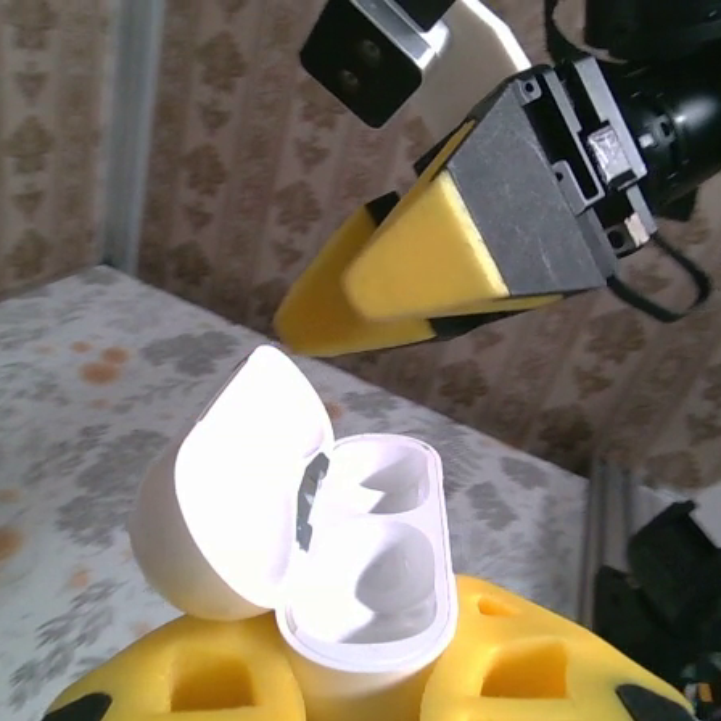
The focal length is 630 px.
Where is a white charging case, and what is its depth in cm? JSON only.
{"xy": [356, 578], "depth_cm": 8.1}
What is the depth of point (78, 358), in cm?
67.8
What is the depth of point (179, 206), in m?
0.872
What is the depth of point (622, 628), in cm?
50.9
